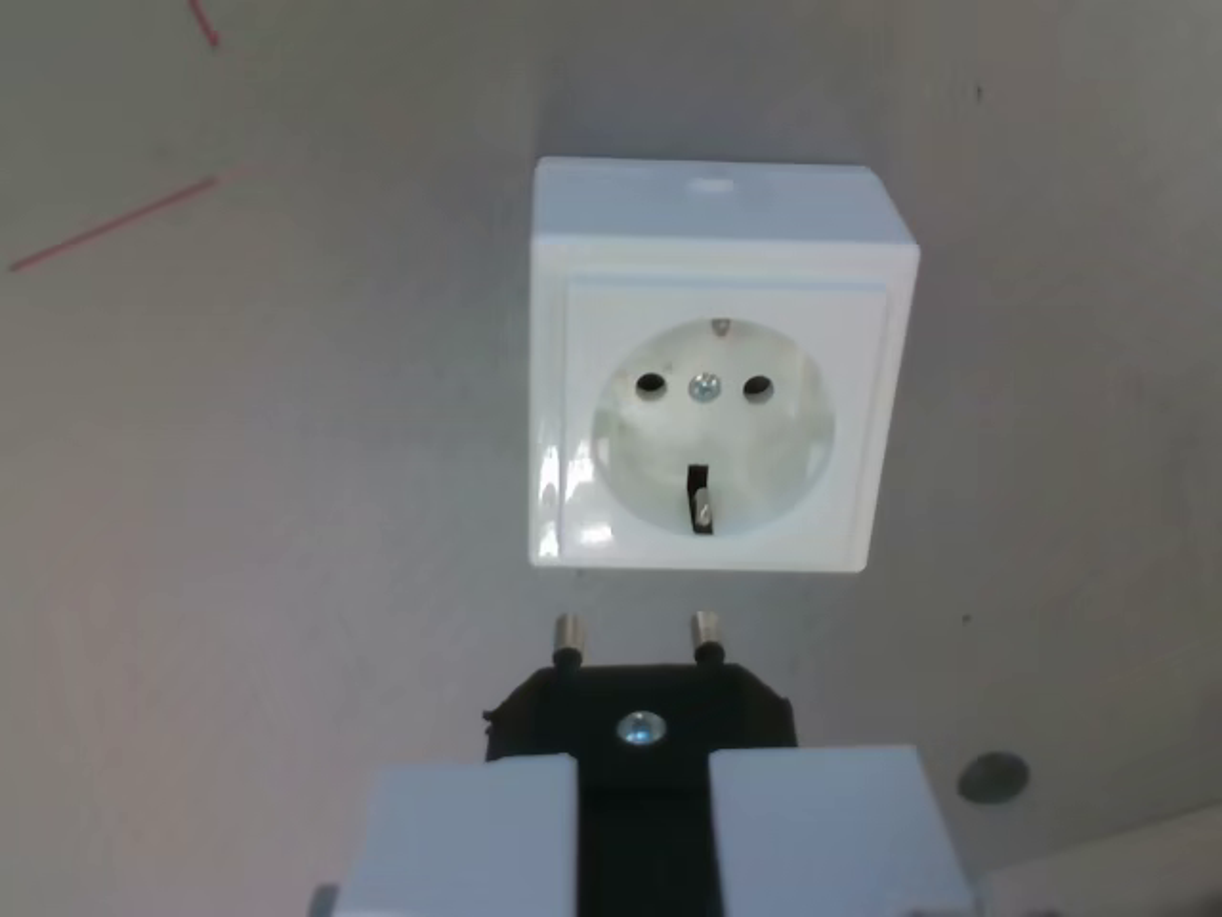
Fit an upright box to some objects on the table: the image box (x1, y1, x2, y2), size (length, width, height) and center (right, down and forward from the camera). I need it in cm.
1. white power socket: [529, 159, 918, 571], [6.0, 6.0, 5.4], [1.6, -2.0, 21.2] cm

